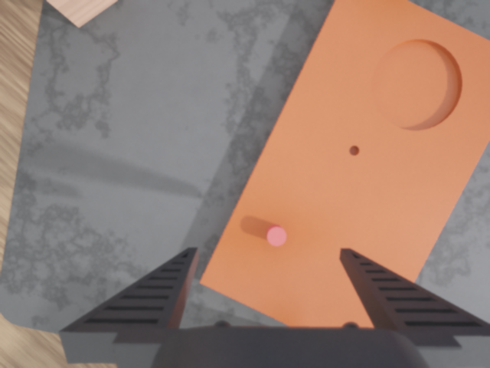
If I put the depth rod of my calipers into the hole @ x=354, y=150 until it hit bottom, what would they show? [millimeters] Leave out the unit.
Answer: 4
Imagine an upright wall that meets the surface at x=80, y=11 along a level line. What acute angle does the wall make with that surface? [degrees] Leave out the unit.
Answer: 0
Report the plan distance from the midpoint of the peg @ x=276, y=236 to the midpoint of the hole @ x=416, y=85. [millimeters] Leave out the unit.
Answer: 119
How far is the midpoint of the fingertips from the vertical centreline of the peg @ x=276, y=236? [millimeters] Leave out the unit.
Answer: 7
